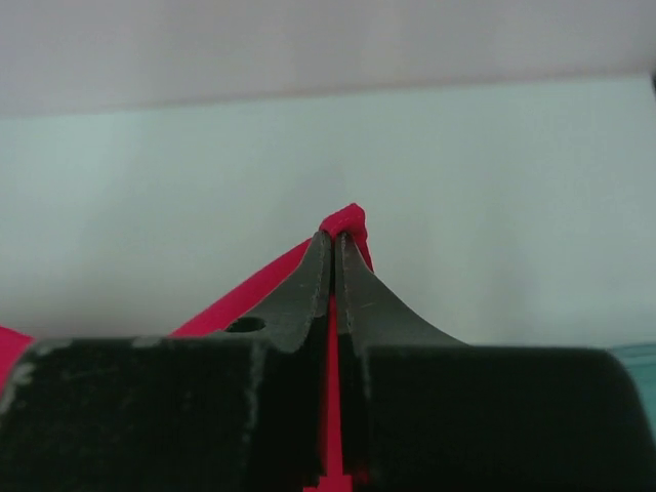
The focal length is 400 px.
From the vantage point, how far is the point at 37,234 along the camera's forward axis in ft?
2.182

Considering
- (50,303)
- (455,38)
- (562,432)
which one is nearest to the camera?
(562,432)

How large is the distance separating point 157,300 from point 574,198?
0.633 m

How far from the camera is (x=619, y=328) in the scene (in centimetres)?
45.4

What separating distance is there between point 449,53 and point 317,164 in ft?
0.844

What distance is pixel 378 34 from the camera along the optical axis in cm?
45.4

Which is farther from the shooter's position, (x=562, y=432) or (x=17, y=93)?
(x=17, y=93)

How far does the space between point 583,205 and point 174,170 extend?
0.641m

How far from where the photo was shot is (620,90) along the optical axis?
1.638ft

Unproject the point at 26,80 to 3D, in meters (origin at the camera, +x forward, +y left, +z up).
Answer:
(0.513, 0.417, 0.226)

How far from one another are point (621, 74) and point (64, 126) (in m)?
0.795

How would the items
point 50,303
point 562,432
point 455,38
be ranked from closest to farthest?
1. point 562,432
2. point 455,38
3. point 50,303

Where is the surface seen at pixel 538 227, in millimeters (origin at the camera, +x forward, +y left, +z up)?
(547, -297, 28)

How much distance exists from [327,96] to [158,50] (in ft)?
0.728

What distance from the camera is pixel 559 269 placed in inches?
20.02

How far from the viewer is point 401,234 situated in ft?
1.883

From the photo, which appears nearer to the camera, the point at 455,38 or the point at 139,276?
the point at 455,38

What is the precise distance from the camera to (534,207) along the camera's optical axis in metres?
0.564

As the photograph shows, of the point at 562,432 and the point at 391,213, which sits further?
the point at 391,213

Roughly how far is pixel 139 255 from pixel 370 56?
458 millimetres

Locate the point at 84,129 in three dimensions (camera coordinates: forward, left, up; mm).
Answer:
(585, 382, 180)

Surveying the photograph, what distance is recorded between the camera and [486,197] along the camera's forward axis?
1.927ft

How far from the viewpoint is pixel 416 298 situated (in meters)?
0.514
